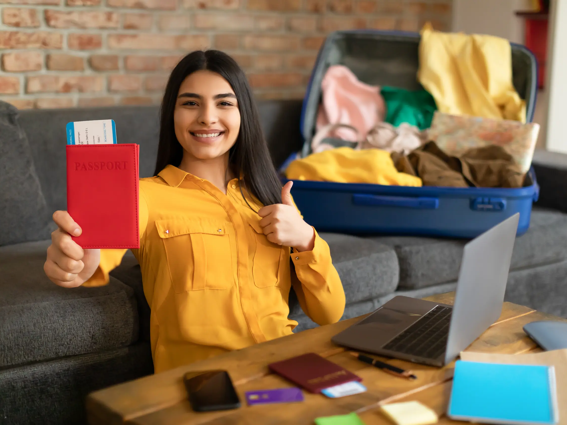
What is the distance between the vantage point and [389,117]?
2471 mm

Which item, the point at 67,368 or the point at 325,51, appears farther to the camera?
the point at 325,51

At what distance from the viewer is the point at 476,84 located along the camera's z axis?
2.45m

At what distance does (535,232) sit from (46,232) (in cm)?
150

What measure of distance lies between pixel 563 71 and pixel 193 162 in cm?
204

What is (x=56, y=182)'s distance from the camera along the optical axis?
198cm

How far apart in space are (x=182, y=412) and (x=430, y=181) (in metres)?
1.32

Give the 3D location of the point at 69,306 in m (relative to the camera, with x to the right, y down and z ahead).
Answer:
(-0.45, 0.20, 1.38)

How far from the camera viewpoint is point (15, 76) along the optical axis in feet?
7.29

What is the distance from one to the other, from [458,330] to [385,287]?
32.6 inches

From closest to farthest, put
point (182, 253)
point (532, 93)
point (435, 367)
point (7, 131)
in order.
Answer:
point (435, 367)
point (182, 253)
point (7, 131)
point (532, 93)

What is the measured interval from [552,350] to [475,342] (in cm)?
12

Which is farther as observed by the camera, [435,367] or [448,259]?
[448,259]

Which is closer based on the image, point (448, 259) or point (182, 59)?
point (182, 59)

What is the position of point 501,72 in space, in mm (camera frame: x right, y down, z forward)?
(833, -536, 2468)

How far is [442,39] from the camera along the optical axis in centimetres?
253

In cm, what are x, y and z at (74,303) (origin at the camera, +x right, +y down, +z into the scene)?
(-45, 19, 139)

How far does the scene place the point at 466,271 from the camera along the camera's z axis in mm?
933

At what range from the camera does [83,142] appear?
1059mm

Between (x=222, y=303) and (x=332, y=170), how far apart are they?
0.83 m

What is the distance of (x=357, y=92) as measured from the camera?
2.53 meters

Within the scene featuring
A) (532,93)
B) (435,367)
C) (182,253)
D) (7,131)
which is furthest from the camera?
(532,93)

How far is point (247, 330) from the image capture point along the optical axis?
129 centimetres
